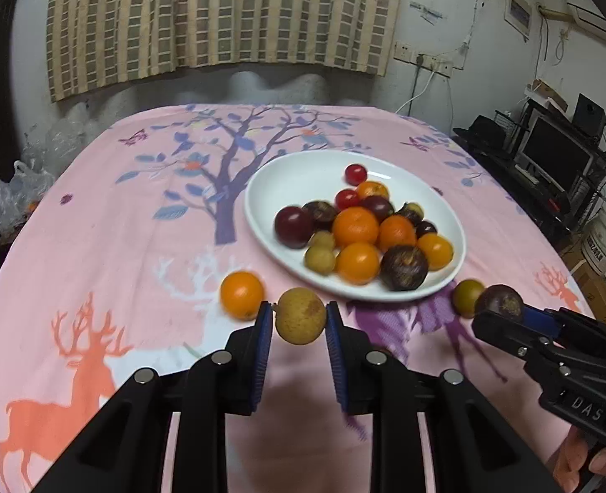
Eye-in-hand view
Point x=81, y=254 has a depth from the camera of 208 mm.
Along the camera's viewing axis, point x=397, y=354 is 189 mm out.
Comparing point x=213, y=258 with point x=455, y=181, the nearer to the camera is point x=213, y=258.
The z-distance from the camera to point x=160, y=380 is 66 mm.
